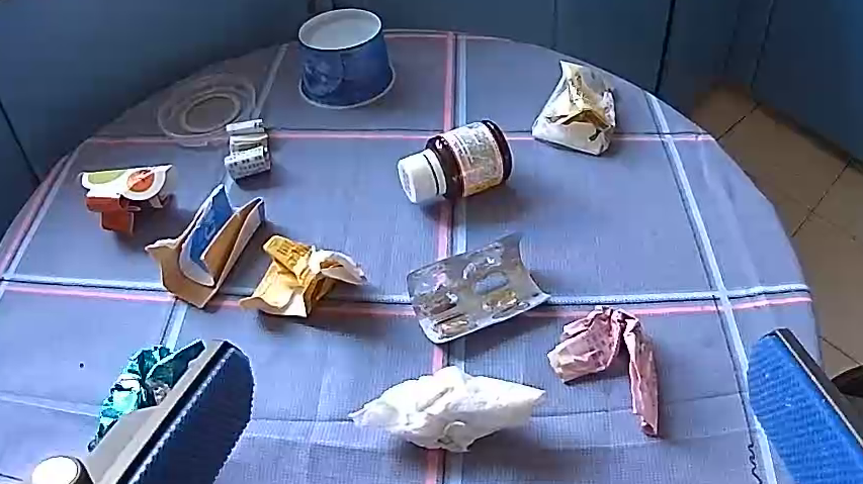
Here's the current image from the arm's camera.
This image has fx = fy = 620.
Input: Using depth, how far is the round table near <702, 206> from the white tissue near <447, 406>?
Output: 24.1 cm.
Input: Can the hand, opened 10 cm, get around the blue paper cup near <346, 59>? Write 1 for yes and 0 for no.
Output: 1
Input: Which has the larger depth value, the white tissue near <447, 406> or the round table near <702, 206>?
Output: The round table.
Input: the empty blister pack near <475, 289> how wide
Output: 4.5 cm.
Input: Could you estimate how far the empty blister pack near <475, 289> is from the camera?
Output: 35.8 cm.
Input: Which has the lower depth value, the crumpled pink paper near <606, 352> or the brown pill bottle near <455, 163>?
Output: The crumpled pink paper.
